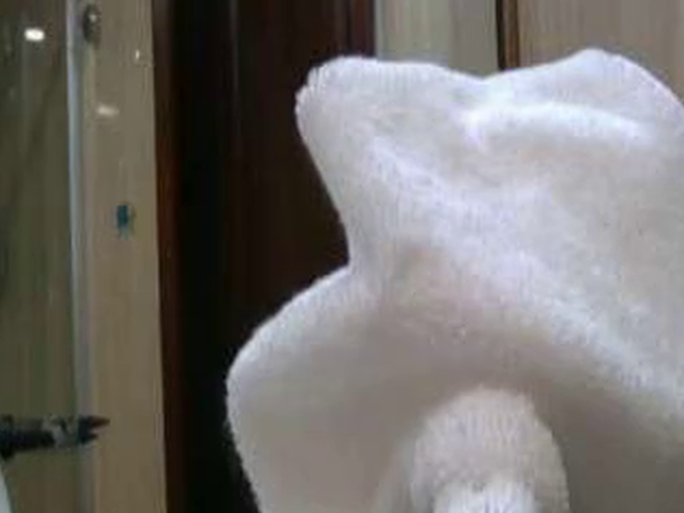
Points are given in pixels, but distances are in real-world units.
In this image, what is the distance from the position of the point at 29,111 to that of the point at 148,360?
747 millimetres

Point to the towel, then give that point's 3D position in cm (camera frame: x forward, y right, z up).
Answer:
(524, 312), at (18.6, 5.0, -1.1)

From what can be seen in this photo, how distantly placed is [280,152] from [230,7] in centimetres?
34.2

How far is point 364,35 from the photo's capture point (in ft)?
4.350

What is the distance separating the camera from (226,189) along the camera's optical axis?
1.775 meters

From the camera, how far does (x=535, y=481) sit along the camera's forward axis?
176 mm

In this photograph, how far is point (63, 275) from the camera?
2.092 m

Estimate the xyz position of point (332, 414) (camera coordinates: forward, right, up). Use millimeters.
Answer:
(206, -2, -34)

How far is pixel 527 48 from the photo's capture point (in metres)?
1.091

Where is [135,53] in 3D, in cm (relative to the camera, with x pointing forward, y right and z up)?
(190.7, -50.2, 37.9)

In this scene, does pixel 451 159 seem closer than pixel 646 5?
Yes

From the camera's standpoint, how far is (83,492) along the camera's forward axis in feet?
6.615

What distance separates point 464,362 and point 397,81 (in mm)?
76

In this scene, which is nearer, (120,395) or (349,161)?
(349,161)

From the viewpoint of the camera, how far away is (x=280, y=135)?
63.97 inches

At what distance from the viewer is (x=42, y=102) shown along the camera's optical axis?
86.70 inches

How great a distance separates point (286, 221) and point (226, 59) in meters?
0.382

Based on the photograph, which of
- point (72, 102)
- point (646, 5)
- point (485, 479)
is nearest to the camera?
point (485, 479)
